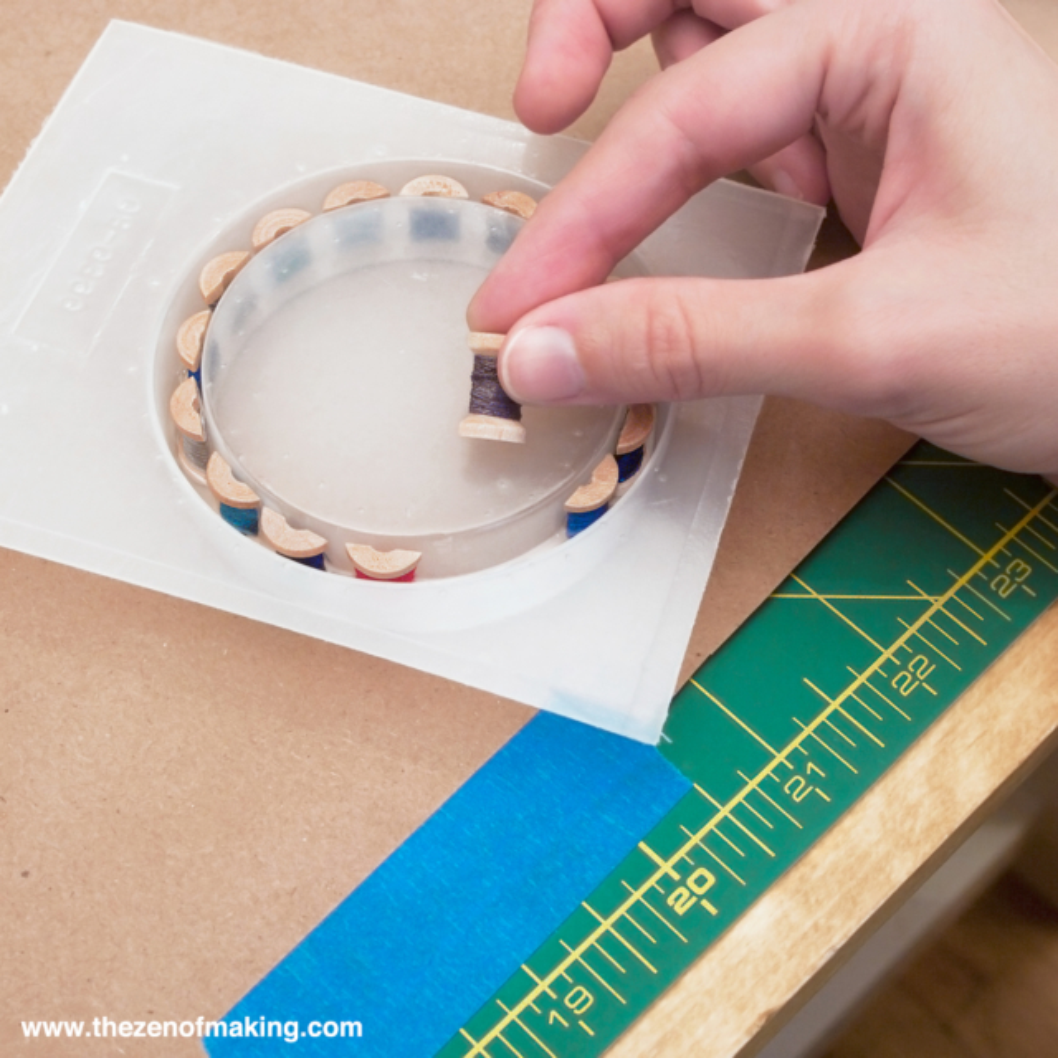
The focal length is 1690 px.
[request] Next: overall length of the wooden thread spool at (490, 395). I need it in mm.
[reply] I'd say 18 millimeters.
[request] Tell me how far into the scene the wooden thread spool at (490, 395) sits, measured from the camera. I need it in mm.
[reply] The camera is 275 millimeters from the wooden thread spool at (490, 395).
